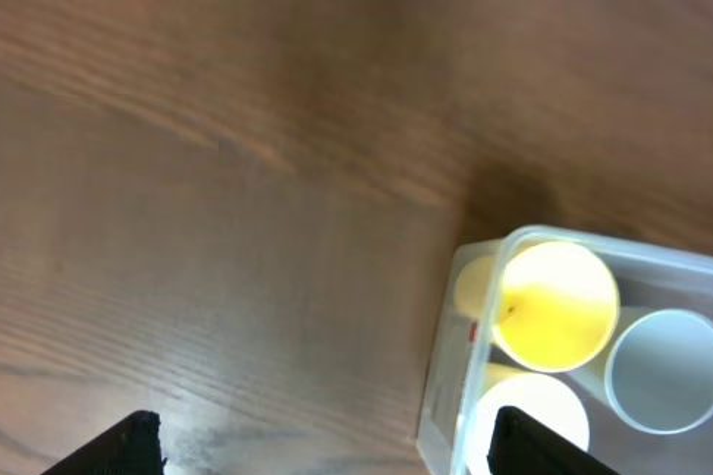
Quick check: fingertips to the white cup @ (659, 374), along the approach axis, how far? Report lengths in centimeters. 17.4
Checking alignment with the yellow cup @ (558, 307): does the arm go left or right? right
How far do I need to slide sideways to line up with the white cup @ (659, 374)? Report lengths in centimeters. 22.4 to the right
Teleop check — nudging the hand 30 centimetres forward, would it still be short of the yellow cup @ (558, 307)? (Y/N) N
